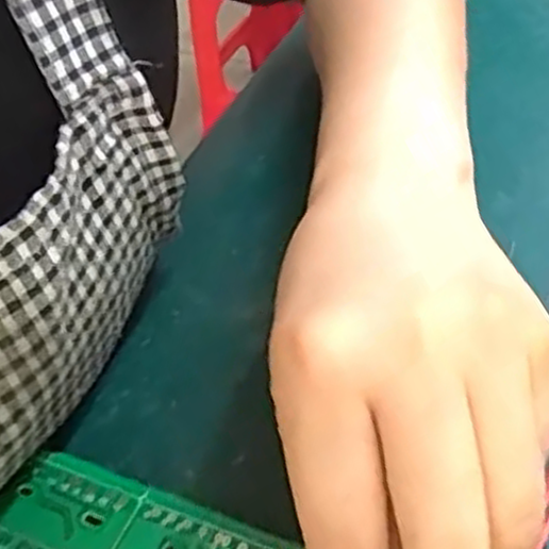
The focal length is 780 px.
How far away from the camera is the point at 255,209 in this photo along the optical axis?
0.330 metres

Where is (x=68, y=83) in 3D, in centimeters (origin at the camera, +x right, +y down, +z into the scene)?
(-5.5, -5.2, 21.3)

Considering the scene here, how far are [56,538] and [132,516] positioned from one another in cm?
2.0

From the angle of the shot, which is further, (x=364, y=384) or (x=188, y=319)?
(x=188, y=319)

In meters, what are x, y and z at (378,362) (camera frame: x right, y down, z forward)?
(0.021, 0.017, 0.159)

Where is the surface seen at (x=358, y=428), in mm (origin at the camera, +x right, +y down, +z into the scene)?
(17, 30, 163)

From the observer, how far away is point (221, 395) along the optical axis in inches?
10.57

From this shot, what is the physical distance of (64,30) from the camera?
21.2 centimetres

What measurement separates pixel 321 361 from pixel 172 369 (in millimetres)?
127

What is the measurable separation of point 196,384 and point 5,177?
100 millimetres

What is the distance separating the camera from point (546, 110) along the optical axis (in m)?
0.357

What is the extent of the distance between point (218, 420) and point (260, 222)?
0.092 metres

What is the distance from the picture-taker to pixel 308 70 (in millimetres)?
373

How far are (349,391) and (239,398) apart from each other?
110 millimetres

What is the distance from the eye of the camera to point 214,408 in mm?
266

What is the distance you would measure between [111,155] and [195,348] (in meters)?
0.085

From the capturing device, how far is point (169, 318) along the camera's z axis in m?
0.296

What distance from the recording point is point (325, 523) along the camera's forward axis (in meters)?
0.168

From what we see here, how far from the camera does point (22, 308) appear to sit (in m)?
0.205
